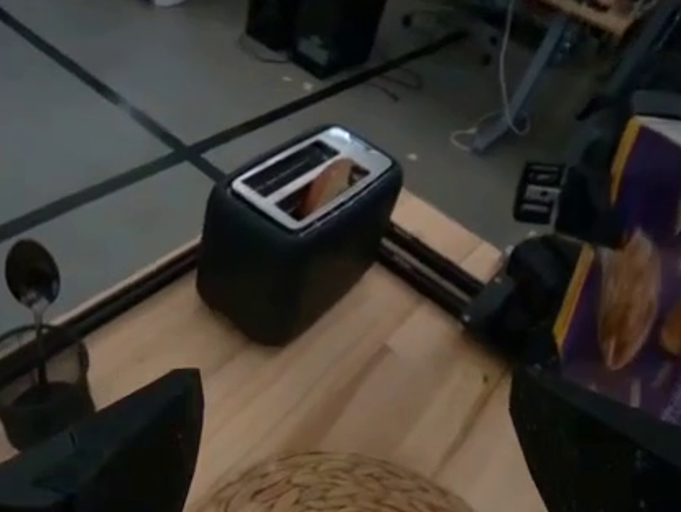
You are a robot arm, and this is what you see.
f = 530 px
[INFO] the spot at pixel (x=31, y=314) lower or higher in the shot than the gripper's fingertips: higher
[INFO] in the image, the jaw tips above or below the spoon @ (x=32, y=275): below
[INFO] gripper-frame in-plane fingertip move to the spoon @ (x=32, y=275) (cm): 25.3 to the left / 7.7 down
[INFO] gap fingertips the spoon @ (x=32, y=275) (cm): 42.3
